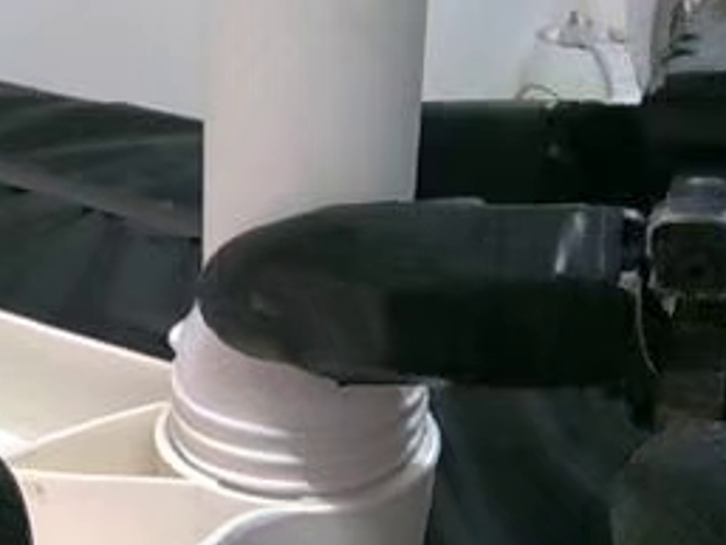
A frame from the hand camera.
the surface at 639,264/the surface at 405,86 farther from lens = surface at 405,86
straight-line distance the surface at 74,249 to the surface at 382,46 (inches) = 9.8
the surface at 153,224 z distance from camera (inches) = 16.5
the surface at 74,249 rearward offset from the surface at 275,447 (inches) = 8.0
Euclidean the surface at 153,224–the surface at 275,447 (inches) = 9.4
